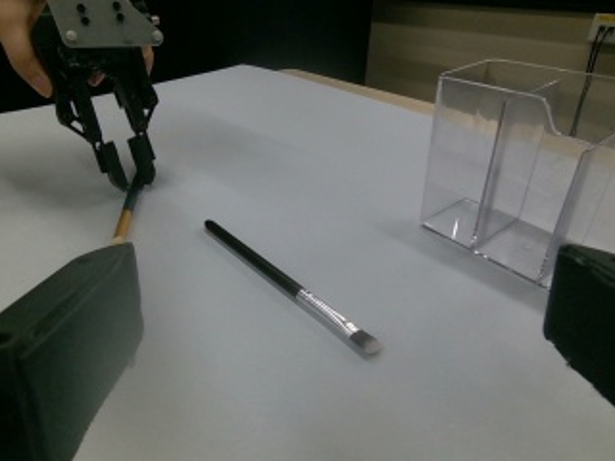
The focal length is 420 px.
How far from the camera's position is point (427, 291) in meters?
0.231

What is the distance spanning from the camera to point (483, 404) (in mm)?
172

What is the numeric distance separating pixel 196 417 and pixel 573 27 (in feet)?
5.003

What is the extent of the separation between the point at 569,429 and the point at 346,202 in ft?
0.646

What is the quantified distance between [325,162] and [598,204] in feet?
0.740

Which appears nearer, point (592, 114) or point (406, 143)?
point (592, 114)

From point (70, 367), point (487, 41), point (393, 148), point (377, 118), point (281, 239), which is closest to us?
point (70, 367)

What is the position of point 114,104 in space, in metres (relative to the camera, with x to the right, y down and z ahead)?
(-0.250, -0.163, 0.535)

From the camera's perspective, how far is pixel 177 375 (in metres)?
0.188

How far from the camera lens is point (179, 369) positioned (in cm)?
19.1

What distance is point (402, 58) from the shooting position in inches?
67.71

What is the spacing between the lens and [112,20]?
26.6cm

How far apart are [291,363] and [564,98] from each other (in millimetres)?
213

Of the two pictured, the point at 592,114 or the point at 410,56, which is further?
the point at 410,56

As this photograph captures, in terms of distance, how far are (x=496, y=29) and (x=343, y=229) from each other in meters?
1.448

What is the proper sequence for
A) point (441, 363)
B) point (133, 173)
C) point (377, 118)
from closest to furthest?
point (441, 363) < point (133, 173) < point (377, 118)

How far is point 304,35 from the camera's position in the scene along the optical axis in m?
1.202

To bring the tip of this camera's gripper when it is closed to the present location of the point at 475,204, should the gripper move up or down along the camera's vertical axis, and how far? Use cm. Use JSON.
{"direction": "up", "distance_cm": 2.1}

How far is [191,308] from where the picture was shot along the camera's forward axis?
8.86 inches

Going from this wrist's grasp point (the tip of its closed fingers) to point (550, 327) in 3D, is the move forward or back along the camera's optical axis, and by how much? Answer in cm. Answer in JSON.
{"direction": "back", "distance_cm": 2.1}

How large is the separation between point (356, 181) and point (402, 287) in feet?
0.434

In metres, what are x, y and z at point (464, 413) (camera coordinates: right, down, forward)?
(0.063, 0.074, 0.169)

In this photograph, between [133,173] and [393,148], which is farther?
[393,148]

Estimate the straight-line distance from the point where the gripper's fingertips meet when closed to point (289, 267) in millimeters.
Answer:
141

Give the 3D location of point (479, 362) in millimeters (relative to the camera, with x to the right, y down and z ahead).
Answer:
(78, 60, 190)

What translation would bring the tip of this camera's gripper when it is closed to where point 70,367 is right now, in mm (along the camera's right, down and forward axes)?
(-42, 14, -53)

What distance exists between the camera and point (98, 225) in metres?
0.297
